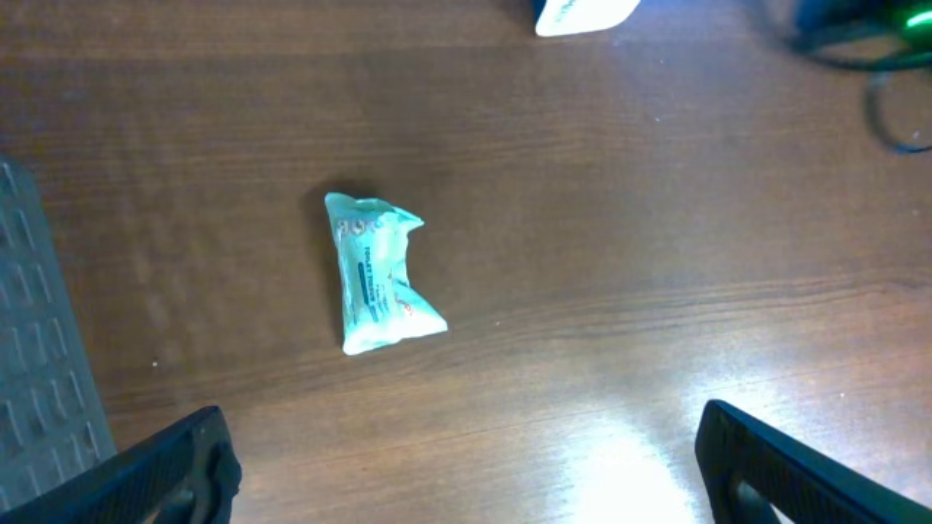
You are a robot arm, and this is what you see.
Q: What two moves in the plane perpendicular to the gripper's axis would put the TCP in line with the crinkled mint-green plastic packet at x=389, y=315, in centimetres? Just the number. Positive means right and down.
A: [-5.8, 11.9]
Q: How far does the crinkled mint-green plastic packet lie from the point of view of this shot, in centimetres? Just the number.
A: 35.5
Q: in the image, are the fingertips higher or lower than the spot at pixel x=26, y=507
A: higher
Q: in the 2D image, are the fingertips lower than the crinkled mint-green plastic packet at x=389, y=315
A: yes
